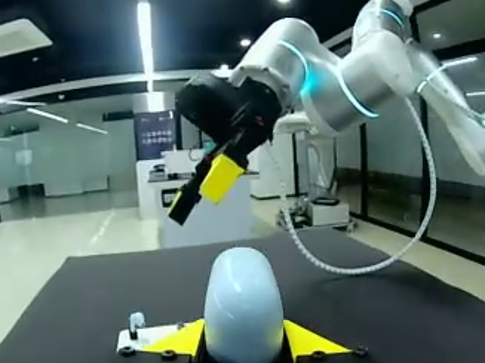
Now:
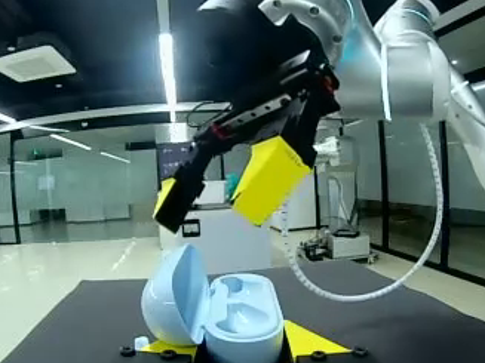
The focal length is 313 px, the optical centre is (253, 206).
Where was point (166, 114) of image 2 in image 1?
[144, 84]
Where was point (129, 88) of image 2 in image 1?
[107, 58]
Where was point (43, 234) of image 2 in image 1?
[23, 211]
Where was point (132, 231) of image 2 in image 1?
[111, 203]
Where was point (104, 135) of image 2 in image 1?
[81, 107]
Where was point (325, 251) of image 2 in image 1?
[305, 218]
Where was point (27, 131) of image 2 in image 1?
[3, 106]
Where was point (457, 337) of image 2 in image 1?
[443, 309]
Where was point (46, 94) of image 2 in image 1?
[23, 68]
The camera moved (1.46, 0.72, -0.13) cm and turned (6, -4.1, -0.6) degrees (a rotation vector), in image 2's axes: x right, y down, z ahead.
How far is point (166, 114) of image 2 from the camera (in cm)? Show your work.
Match in image 1: (144, 84)
Lens distortion: too large to triangulate
Estimated depth ≈ 515.7 cm
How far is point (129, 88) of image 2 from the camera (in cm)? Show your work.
Match in image 1: (107, 58)
Lens distortion: too large to triangulate
Estimated depth ≈ 452.7 cm
